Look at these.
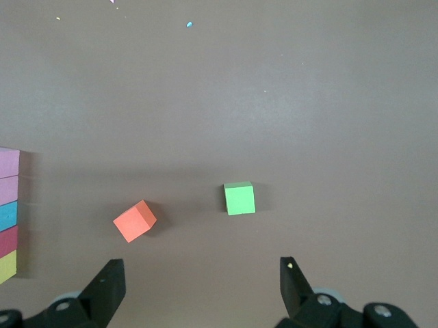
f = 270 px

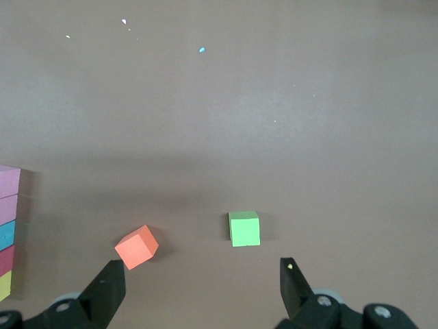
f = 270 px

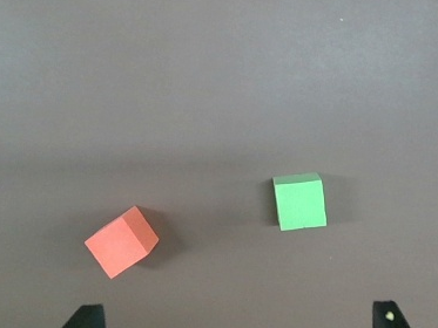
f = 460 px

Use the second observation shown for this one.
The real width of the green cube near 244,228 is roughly 0.06 m.
